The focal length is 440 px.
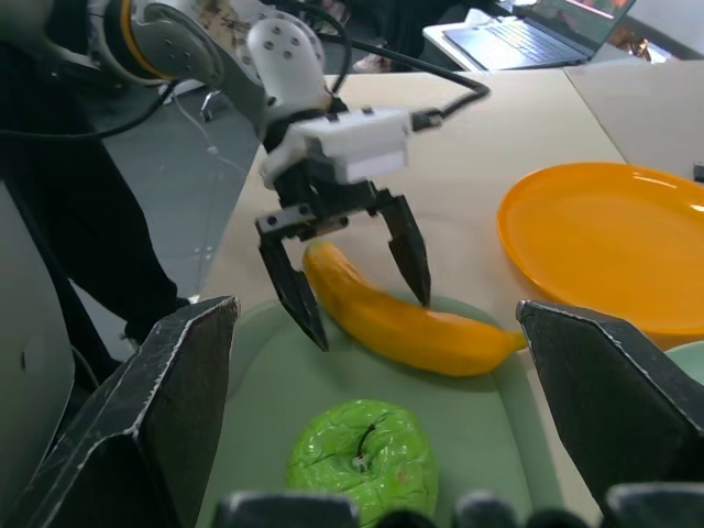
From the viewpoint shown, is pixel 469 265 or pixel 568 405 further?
pixel 469 265

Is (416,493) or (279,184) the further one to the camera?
(279,184)

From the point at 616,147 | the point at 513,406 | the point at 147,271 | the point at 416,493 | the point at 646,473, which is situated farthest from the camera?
the point at 147,271

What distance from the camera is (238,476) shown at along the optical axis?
0.782 feet

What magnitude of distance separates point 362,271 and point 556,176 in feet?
0.700

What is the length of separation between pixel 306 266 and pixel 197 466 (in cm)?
24.7

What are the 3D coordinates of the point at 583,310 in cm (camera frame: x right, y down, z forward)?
(4.6, 0.9, 8.4)

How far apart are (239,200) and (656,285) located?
0.358 metres

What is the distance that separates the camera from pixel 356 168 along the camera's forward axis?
0.213m

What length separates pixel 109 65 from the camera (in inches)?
11.69

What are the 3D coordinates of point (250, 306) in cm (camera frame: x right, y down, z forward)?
(-7.2, 3.2, 32.5)

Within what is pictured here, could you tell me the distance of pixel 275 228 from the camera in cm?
25.1

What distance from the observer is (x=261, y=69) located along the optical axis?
0.268m

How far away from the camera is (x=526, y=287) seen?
1.072 feet

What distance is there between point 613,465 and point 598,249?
32.9cm

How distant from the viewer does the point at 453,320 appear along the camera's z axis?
271 millimetres

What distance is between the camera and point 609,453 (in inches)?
2.80

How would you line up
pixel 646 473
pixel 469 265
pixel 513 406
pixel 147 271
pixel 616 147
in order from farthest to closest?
pixel 147 271, pixel 616 147, pixel 469 265, pixel 513 406, pixel 646 473

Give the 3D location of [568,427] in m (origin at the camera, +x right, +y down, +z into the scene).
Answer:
(0.042, 0.031, 0.083)

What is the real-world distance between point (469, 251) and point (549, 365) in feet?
0.906

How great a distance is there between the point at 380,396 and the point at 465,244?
0.518 ft

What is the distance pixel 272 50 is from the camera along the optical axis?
266mm

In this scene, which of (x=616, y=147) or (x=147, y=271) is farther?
(x=147, y=271)
